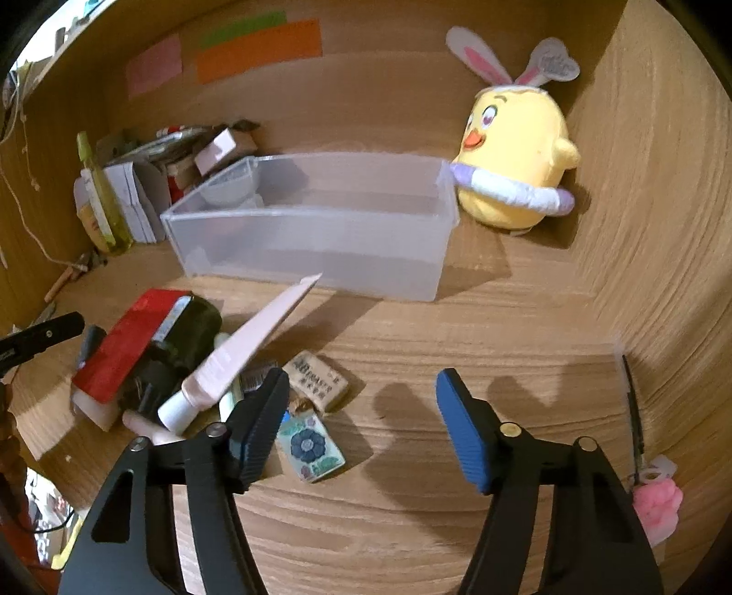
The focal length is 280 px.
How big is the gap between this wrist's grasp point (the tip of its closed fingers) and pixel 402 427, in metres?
0.047

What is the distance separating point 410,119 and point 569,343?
34.3 centimetres

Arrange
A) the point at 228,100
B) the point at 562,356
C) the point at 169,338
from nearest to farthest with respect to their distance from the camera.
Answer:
the point at 169,338 → the point at 562,356 → the point at 228,100

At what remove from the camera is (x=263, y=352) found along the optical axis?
19.4 centimetres

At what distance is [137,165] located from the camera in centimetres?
25.2

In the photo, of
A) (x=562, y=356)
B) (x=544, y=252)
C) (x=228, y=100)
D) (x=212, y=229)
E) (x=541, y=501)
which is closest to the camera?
(x=541, y=501)

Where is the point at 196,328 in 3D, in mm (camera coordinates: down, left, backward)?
(17, 114, -173)

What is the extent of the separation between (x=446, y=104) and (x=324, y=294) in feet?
1.034

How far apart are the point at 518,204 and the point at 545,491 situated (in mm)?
227

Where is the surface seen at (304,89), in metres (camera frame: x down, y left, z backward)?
(-0.307, 0.080, -0.315)

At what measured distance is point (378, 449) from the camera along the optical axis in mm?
142

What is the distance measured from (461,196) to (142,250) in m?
0.444

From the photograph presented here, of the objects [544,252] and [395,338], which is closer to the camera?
[395,338]

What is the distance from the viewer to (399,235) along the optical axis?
184 millimetres

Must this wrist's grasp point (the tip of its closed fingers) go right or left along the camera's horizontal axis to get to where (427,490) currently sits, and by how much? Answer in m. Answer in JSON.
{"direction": "right", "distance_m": 0.034}

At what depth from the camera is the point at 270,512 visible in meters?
0.114

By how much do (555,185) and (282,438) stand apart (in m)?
0.322

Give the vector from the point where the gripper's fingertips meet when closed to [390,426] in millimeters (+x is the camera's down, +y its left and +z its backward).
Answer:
(34, -16, -23)

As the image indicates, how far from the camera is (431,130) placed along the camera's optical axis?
1.114ft

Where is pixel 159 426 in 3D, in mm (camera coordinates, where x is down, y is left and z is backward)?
(77, 127, -133)

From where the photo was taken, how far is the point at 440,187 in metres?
0.302

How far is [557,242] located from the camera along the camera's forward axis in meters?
0.286

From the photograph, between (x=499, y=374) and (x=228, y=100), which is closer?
(x=499, y=374)

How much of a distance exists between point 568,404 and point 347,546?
163 millimetres

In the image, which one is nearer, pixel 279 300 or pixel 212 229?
pixel 279 300

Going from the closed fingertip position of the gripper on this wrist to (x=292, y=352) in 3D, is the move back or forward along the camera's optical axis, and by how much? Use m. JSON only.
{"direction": "forward", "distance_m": 0.064}

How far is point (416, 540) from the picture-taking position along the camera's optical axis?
102 millimetres
